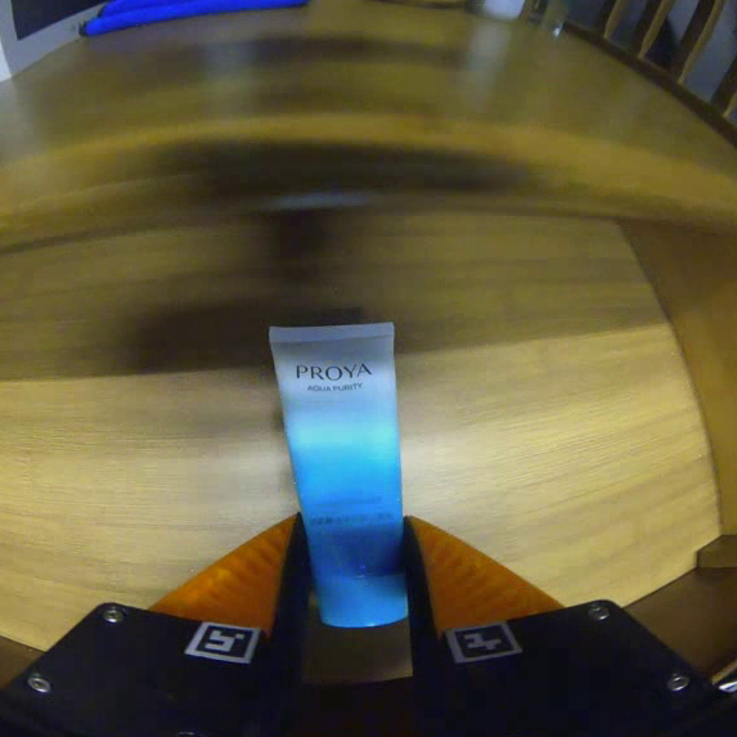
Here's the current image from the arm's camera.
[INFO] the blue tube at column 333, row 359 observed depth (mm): 116
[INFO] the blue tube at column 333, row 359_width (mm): 32
